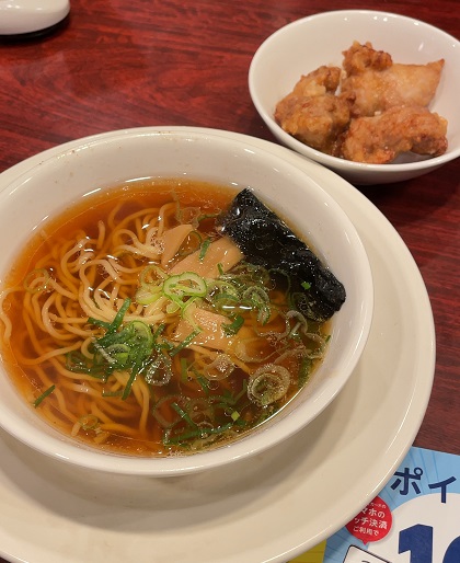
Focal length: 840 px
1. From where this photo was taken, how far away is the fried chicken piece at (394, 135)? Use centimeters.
It's roughly 43.5 centimeters from the lens.
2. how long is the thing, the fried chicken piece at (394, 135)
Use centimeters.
around 5.5 centimeters
